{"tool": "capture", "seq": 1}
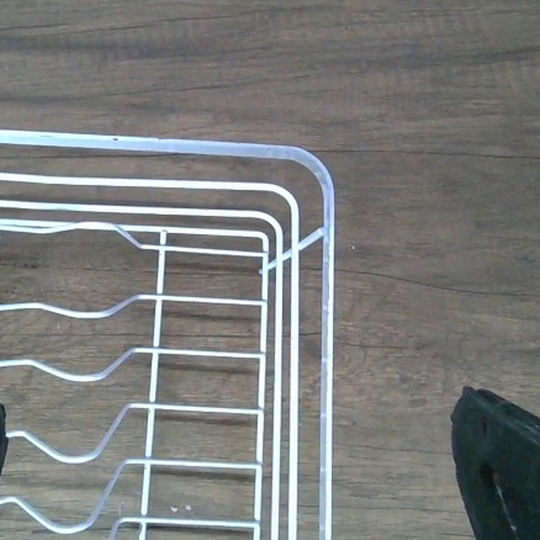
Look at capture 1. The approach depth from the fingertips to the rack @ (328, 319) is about 3.5 inches.
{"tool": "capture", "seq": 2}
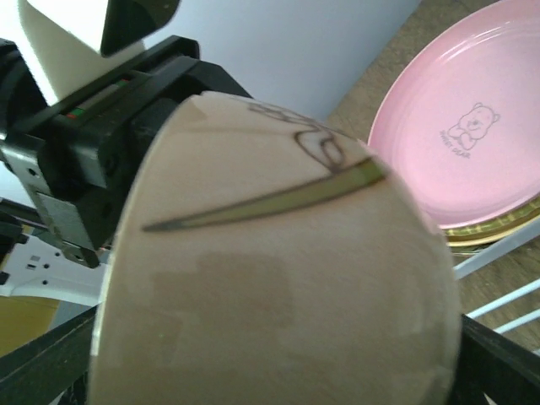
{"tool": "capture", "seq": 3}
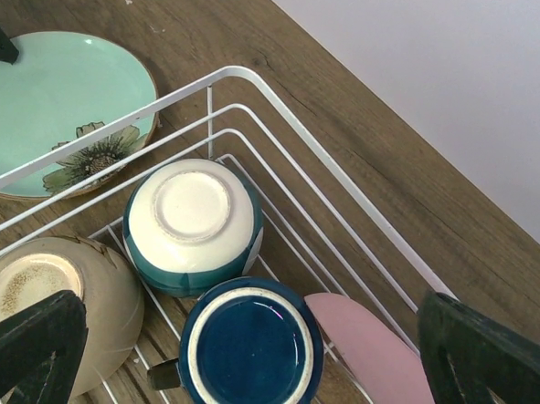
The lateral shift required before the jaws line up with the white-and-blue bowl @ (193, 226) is 1.6 inches left.
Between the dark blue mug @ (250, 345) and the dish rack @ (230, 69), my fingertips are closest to the dark blue mug.
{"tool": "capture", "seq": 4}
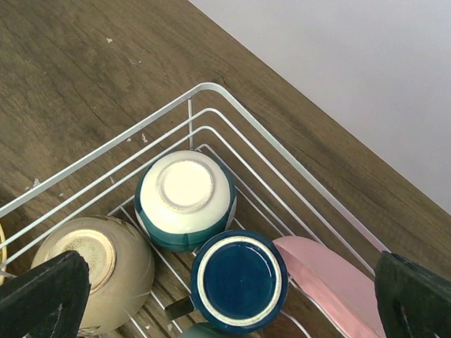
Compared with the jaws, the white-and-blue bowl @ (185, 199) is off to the left.
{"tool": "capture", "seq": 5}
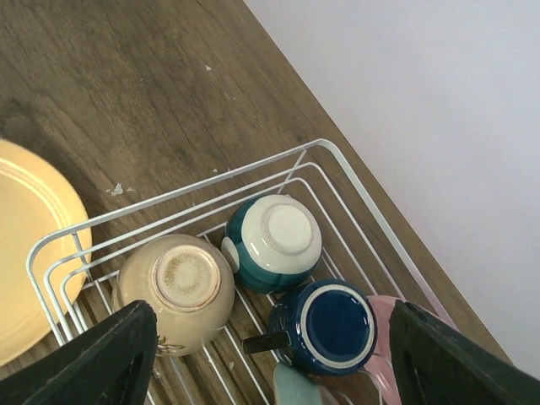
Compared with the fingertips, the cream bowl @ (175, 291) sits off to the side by 3.2 inches left.
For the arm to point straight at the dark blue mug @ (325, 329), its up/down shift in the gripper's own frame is 5.9 inches down.
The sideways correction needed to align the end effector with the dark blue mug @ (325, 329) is 1.8 inches right.
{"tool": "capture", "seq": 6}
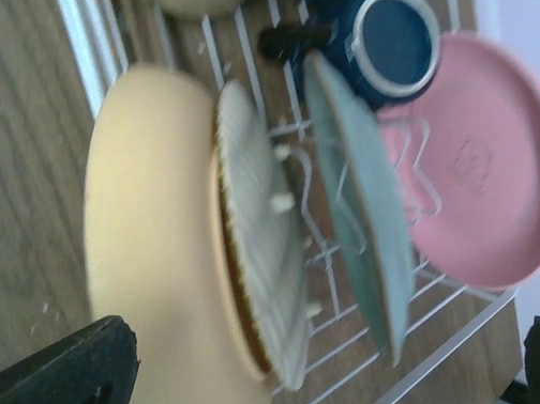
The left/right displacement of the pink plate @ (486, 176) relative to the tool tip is 4.8 inches right.
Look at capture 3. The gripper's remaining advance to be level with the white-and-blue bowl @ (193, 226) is 5.7 inches.
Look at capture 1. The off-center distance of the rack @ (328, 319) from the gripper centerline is 1.6 inches right.
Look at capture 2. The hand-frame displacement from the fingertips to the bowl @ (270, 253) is 0.0 inches left, 1.6 inches up and 1.1 inches back.
